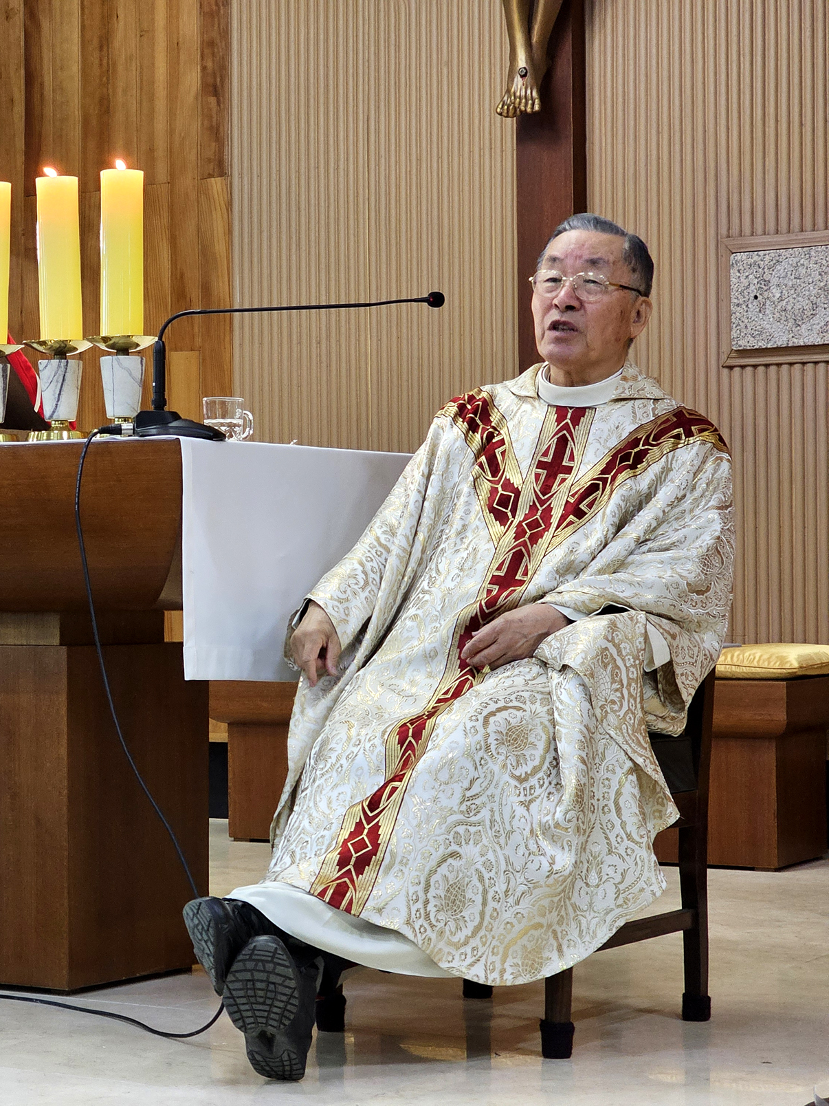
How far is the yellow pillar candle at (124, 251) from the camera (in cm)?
506.3
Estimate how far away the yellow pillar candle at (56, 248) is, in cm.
513.5
